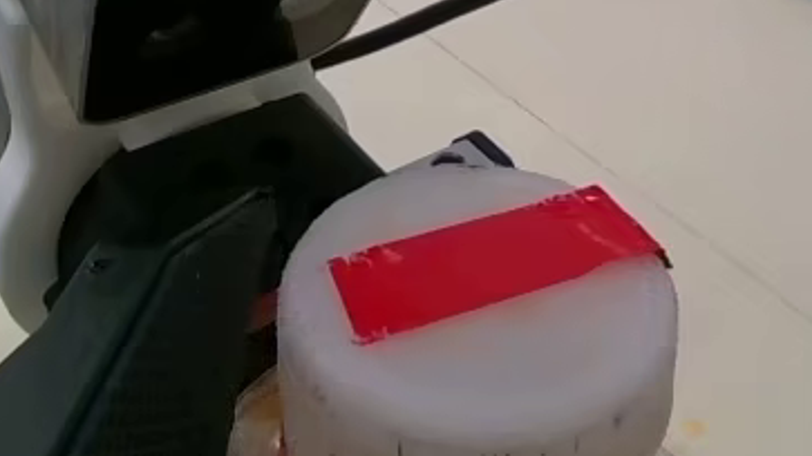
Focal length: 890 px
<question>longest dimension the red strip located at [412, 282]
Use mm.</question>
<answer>33 mm.</answer>
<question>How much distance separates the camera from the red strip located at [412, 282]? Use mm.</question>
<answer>89 mm.</answer>
